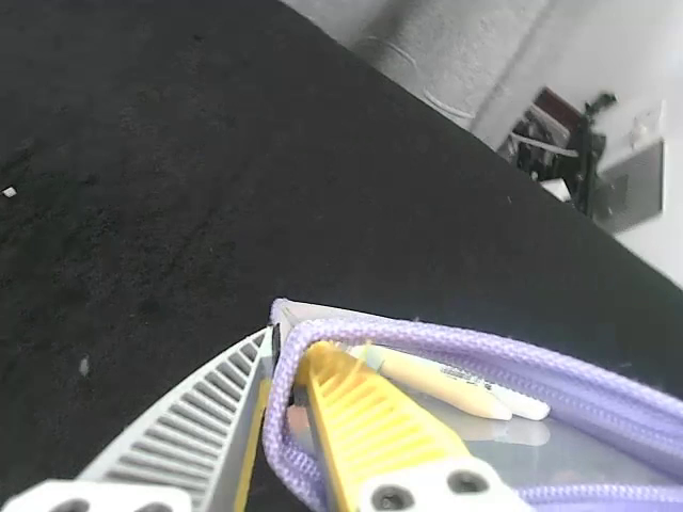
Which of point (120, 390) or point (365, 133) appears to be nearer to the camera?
point (120, 390)

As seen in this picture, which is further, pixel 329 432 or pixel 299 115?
pixel 299 115

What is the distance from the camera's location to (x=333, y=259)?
31.3cm

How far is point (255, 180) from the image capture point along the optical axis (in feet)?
1.019

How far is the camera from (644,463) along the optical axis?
0.420 feet

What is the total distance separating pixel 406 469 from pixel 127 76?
30.0cm

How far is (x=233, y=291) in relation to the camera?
283mm

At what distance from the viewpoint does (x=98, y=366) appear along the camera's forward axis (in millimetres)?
246

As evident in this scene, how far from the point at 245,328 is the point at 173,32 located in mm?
202

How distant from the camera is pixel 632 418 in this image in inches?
4.95

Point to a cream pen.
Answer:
(448, 387)

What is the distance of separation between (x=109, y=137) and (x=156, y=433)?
0.789 feet

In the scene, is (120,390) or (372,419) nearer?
(372,419)

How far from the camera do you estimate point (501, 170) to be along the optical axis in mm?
393

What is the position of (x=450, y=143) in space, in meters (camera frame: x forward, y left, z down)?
(0.382, -0.096, -0.083)

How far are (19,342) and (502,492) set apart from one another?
9.49 inches

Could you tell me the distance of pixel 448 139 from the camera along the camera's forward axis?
0.382 m

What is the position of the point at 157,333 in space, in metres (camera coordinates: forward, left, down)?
(0.261, 0.092, 0.045)
